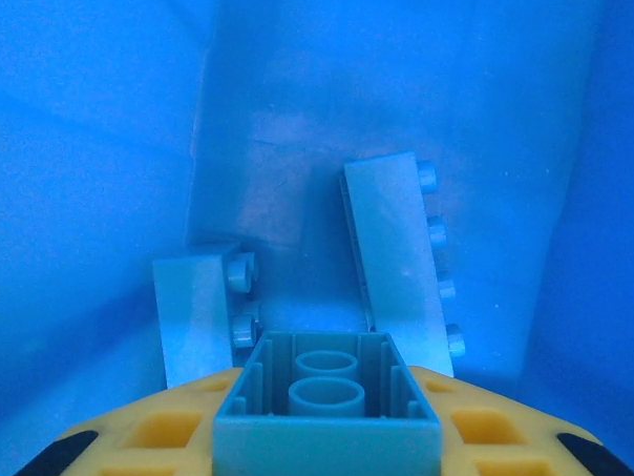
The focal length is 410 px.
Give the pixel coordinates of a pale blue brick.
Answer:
(324,398)

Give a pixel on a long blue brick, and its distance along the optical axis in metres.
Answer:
(398,262), 0.110 metres

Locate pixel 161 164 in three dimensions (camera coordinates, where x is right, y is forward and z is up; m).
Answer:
(-0.045, 0.119, 0.021)

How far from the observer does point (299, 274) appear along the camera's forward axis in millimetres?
142

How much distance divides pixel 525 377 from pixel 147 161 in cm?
14.1

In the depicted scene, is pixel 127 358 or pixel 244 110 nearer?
pixel 127 358

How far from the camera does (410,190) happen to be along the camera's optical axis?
10.8 centimetres

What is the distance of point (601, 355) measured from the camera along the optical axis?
0.115m

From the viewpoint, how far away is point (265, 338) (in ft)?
0.301

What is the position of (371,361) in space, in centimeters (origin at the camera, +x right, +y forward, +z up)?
(1.3, 9.7, -2.9)

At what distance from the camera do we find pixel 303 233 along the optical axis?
14.1 cm

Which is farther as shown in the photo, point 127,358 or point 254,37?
point 254,37

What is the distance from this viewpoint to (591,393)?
0.381 ft

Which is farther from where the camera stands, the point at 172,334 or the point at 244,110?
the point at 244,110

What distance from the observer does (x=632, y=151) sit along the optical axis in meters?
0.118

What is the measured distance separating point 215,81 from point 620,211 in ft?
0.430

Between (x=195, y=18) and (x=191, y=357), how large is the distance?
3.95 inches

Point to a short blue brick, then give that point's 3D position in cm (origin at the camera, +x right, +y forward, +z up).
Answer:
(198, 321), at (-3.2, 11.2, -2.3)

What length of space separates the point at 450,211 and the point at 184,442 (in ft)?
0.352

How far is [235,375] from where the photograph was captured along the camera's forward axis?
84 millimetres
